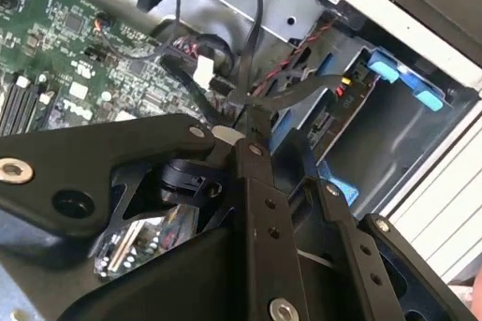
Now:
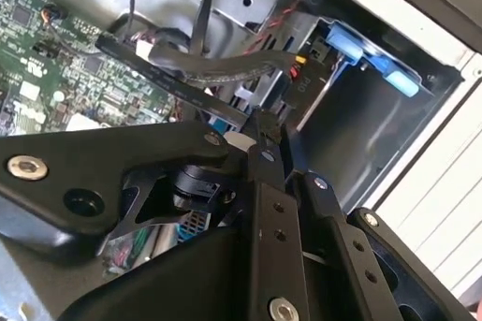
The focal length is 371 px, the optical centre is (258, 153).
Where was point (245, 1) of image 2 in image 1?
[289, 20]
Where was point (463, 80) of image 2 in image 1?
[481, 98]
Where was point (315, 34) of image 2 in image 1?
[359, 58]
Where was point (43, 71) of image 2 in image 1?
[91, 73]
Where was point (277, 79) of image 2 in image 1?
[322, 94]
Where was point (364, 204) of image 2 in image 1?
[392, 198]
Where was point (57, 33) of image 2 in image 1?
[106, 38]
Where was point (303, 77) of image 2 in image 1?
[348, 95]
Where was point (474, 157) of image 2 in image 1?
[479, 148]
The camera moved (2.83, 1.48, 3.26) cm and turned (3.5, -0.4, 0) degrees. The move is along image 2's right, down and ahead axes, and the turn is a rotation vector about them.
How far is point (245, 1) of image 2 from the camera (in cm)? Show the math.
Match in image 1: (289, 20)
Lens distortion: small
With the camera's turn undone = (289, 20) rotated by (-3.5, 0.4, 0) degrees = (291, 45)
Shift in x = 291 - 245 = 46 px
Pixels from centre = 291 - 258 = 33 px
Depth = (focal length * move right - pixels from centre * move ahead) / shift = (371 * 2.83 - 33 * 3.26) / 46 = (1049.93 - 107.58) / 46 = 942.35 / 46 = 20.5 cm
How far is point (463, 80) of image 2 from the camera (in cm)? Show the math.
Match in image 1: (481, 98)
Lens distortion: small
With the camera's turn undone = (481, 98) rotated by (-3.5, 0.4, 0) degrees = (483, 121)
Shift in y = 121 - 80 = 41 px
Pixels from centre = 121 - 153 = -32 px
Depth = (focal length * move down - pixels from centre * move ahead) / shift = (371 * 1.48 - (-32) * 3.26) / 41 = (549.08 - (-104.32)) / 41 = 653.4 / 41 = 15.9 cm
